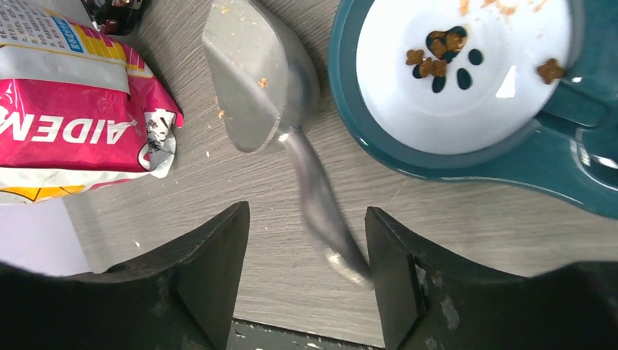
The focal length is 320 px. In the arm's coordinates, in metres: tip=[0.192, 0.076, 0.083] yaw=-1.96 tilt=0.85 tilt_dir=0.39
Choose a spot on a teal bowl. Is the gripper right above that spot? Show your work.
Teal bowl: pixel (537, 162)
Where the gripper would land: (379, 173)
Offset right in the picture ≈ 0.084 m
Offset up in the picture ≈ 0.030 m
Picture right, in the arm's axes = (cos(yaw), sin(yaw)) = (cos(-1.96), sin(-1.96)) = (-0.379, -0.925)
Picture up, in the arm's axes = (-sin(yaw), cos(yaw)) = (0.925, -0.379)
Move = offset right × picture right + offset up × picture up = 0.084 × (-0.379, -0.925) + 0.030 × (0.925, -0.379) = (-0.004, -0.089) m
Goal = tip + move = (0.192, 0.076) + (-0.004, -0.089) = (0.188, -0.013) m
Distance to move = √((-0.004)² + (-0.089)²) = 0.089 m
Lined up (within 0.02 m)? 0.089 ≥ 0.02, so no
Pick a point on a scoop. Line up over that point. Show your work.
Scoop: pixel (262, 69)
Where the gripper would land: (379, 173)
Offset right in the picture ≈ -0.086 m
Offset up in the picture ≈ 0.064 m
Picture right, in the arm's axes = (cos(yaw), sin(yaw)) = (cos(-1.96), sin(-1.96)) = (-0.379, -0.925)
Picture up, in the arm's axes = (-sin(yaw), cos(yaw)) = (0.925, -0.379)
Move = offset right × picture right + offset up × picture up = -0.086 × (-0.379, -0.925) + 0.064 × (0.925, -0.379) = (0.092, 0.055) m
Goal = tip + move = (0.192, 0.076) + (0.092, 0.055) = (0.284, 0.131) m
Distance to move = √(0.092² + 0.055²) = 0.107 m
Lined up to begin with (within 0.02 m)? 0.107 ≥ 0.02, so no
